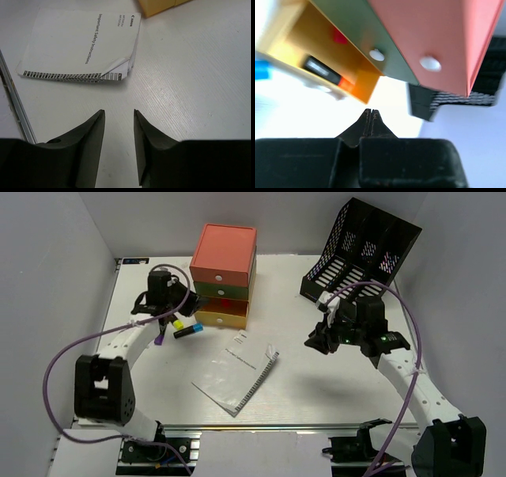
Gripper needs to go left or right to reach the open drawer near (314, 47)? Left.
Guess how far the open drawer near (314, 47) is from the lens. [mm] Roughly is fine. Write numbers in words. Two hundred forty-eight millimetres.
